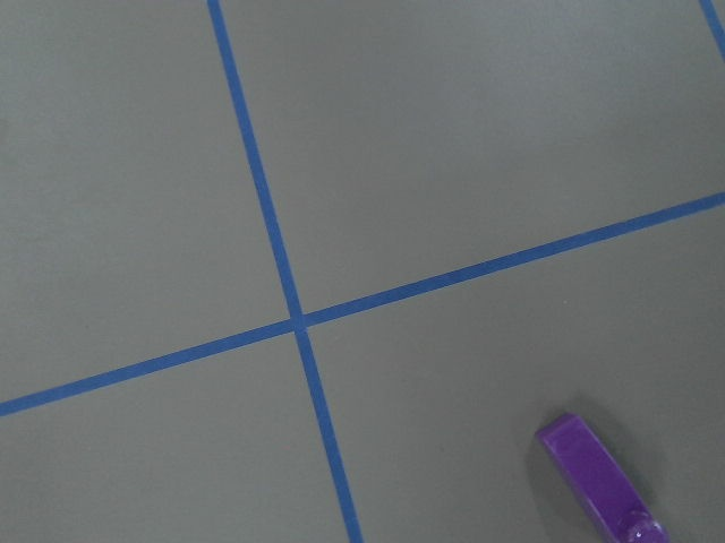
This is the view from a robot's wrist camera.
Operator: what is distance of the spot at pixel column 338, row 341 to the camera
Robot: 410 millimeters.
Operator: How far from the camera would you say the spot at pixel column 565, row 166 is?
Robot: 427 millimeters.
Operator: Measure the straight-line distance from the spot at pixel column 658, row 58 to the spot at pixel column 565, row 166.
Robot: 126 millimeters.
Operator: how far away is the spot at pixel column 338, row 341 from the spot at pixel column 674, row 327
Robot: 262 millimeters.
Operator: What's the camera depth reading for the spot at pixel column 714, row 496?
Robot: 393 millimeters.
Operator: Say how far the spot at pixel column 255, row 249 is from the spot at pixel column 351, row 414.
Robot: 150 millimeters.
